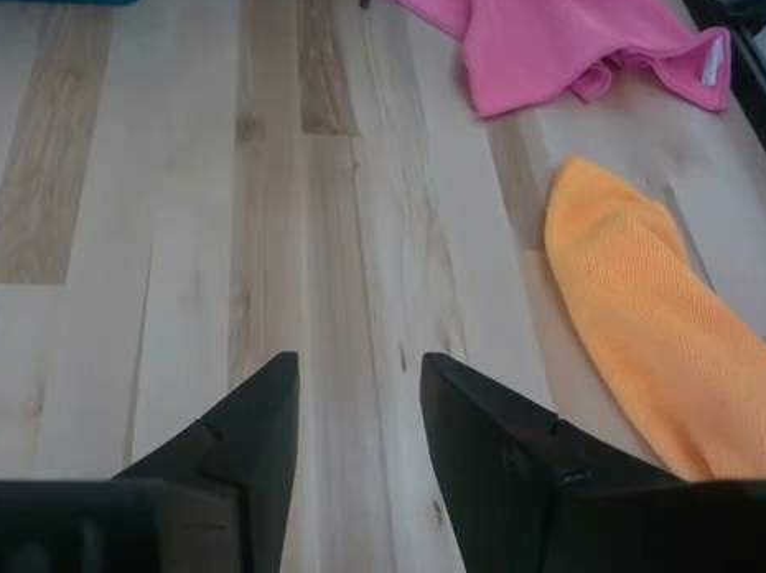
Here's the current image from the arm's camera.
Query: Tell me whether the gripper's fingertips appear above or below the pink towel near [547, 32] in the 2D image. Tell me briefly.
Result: In the 2D image, the gripper's fingertips are below the pink towel near [547, 32].
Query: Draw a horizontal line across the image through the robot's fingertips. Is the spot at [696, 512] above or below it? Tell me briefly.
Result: The spot at [696, 512] appears below the robot's fingertips in the image.
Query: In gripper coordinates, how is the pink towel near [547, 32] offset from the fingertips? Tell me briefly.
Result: Move the gripper 7in to the right, 4in up and 14in forward.
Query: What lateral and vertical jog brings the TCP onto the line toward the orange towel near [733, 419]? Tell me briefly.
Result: 8in to the right and 4in down in the tool frame.
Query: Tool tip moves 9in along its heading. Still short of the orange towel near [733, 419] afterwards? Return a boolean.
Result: False
